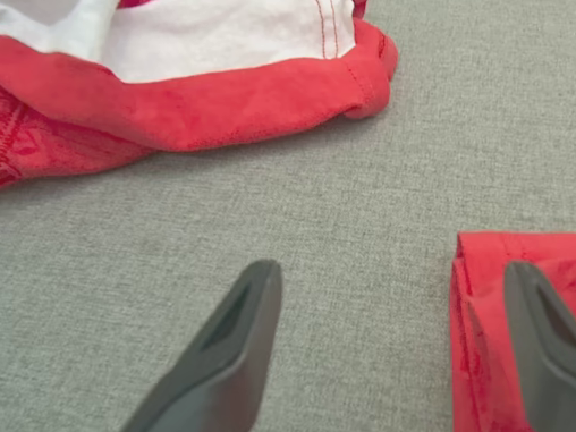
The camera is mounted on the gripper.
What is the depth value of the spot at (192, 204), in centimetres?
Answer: around 21.5 centimetres
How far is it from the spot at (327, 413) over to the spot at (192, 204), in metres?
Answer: around 0.098 metres
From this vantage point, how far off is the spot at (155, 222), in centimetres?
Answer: around 21.1 centimetres
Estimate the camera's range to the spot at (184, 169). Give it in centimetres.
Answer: around 23.0 centimetres
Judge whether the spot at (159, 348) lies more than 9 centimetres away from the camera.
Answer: yes
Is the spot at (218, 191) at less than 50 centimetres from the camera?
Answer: yes
